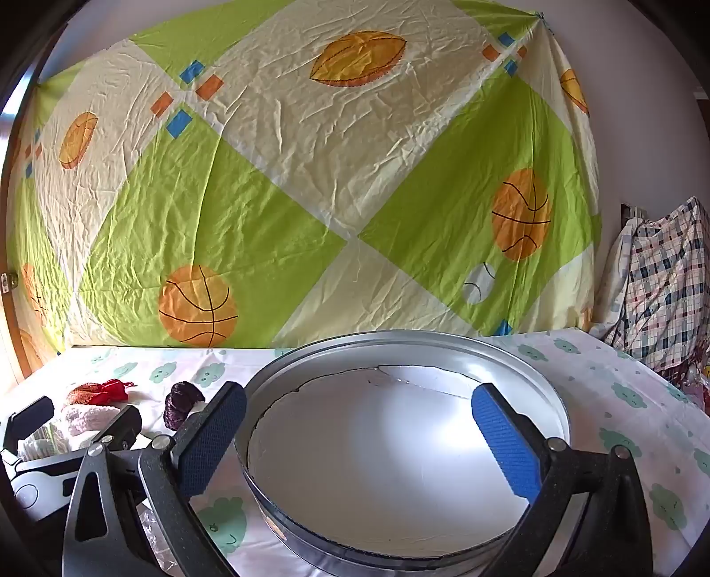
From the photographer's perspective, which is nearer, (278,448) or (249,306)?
(278,448)

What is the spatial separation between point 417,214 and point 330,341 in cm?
22.3

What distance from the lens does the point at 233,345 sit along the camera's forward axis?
41.9 cm

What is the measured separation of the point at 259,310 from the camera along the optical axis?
0.40m

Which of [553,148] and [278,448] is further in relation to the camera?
[553,148]

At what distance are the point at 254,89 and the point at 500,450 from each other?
46.0cm

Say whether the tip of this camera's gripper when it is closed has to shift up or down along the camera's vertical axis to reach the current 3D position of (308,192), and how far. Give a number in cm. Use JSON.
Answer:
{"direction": "up", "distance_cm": 18.8}

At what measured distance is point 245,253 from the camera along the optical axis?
0.35 meters

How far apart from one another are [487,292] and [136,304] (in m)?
0.60

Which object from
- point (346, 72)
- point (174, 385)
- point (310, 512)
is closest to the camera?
point (310, 512)

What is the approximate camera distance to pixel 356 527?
5.49 inches

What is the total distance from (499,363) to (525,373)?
3.9cm

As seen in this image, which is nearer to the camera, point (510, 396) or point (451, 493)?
point (451, 493)

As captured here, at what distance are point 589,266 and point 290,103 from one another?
1.895 feet

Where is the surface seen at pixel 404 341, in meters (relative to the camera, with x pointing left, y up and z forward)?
(-0.056, -0.044, 0.328)

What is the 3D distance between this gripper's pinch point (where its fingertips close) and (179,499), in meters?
0.10

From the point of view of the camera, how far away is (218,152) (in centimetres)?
30.1

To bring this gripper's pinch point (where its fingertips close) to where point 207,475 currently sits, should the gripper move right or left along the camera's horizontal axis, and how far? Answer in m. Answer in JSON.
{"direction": "left", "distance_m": 0.054}

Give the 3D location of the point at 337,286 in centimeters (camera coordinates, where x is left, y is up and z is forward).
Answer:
(3.0, 2.9, 40.6)

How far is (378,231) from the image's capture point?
0.38 meters

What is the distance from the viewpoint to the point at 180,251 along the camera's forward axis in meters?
0.34

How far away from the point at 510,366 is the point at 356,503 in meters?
0.20

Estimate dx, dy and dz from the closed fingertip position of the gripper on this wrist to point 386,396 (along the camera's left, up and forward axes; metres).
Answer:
(-0.031, -0.066, 0.167)

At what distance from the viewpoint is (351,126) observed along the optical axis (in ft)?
1.03

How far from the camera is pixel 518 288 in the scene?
42.7 cm

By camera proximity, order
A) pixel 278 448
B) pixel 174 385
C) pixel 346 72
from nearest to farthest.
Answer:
pixel 278 448, pixel 174 385, pixel 346 72

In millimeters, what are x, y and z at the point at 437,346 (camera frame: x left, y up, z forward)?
(-95, -50, 318)
